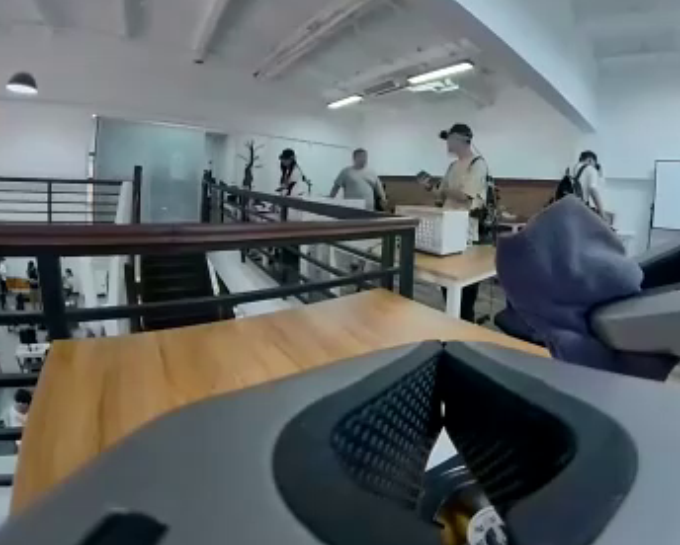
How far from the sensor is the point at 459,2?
101.0cm

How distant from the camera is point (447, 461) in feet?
1.031

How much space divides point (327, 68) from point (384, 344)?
18.886 ft

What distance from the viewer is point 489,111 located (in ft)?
13.395

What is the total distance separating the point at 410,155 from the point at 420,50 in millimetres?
2227

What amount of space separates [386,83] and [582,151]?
10.696ft

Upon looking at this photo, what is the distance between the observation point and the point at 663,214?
2193 millimetres

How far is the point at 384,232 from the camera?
3.972ft

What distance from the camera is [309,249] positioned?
2.629 m

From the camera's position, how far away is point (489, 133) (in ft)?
13.764

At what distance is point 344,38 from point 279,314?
180.26 inches

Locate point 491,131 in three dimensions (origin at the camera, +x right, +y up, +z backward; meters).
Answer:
(2.468, 2.338, -4.151)

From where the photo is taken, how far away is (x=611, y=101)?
7.857 ft

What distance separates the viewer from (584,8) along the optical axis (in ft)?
5.397

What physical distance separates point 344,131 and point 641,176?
5971 millimetres

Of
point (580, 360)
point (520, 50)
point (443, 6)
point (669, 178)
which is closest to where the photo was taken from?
point (580, 360)

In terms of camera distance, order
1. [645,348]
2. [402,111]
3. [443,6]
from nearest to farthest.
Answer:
[645,348]
[443,6]
[402,111]

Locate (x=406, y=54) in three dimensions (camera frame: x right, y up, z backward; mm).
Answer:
(888, 3493, -3902)

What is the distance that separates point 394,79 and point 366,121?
2160mm

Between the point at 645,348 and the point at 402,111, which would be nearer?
the point at 645,348

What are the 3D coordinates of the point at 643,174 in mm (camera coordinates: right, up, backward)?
(3739, 1041, -2338)

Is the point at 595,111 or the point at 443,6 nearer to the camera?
the point at 443,6
